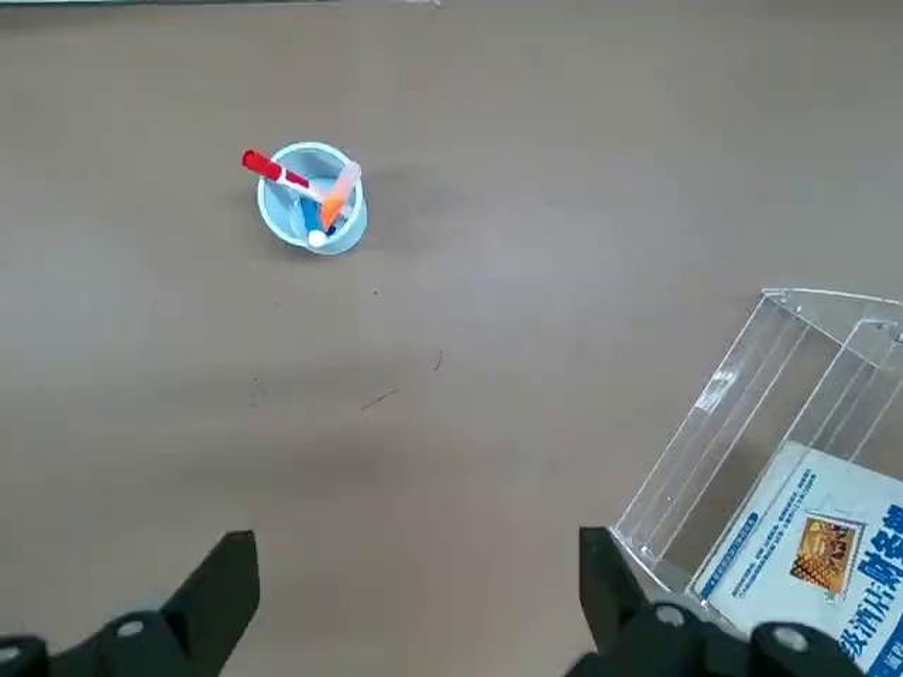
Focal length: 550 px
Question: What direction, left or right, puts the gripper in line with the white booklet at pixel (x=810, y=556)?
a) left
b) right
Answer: b

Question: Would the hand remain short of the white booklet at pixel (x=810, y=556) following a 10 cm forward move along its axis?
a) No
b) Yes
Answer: b

